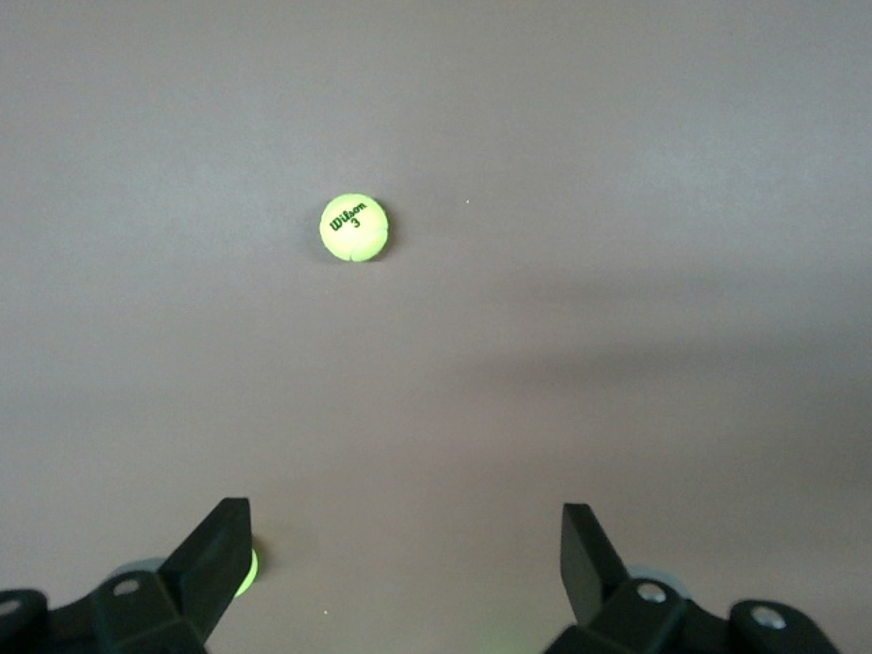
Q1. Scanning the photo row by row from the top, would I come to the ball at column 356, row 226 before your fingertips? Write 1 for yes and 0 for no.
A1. 1

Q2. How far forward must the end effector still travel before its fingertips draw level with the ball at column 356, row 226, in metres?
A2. 0.363 m

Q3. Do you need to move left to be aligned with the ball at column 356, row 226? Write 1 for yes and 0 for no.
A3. 1

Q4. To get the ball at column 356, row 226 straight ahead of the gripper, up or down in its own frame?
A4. up

